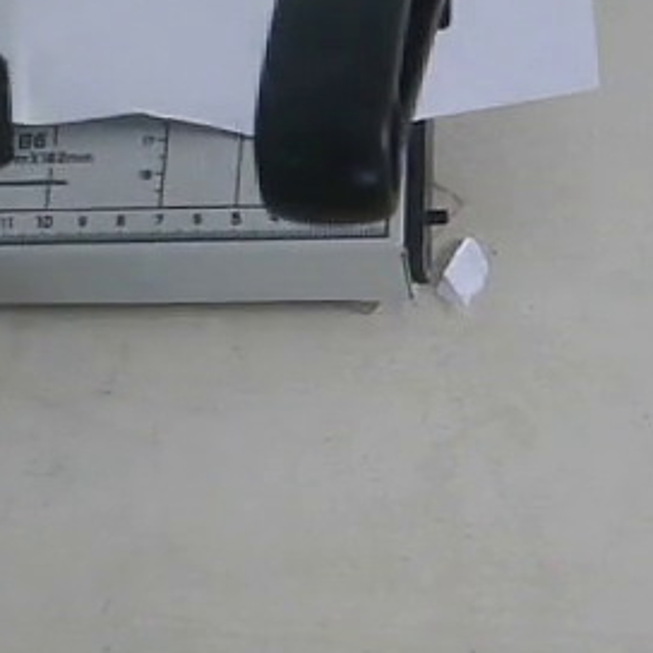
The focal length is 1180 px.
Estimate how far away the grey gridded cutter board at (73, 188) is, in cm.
31.8
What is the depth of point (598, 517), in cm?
31.7
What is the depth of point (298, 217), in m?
0.152
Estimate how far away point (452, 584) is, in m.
0.315
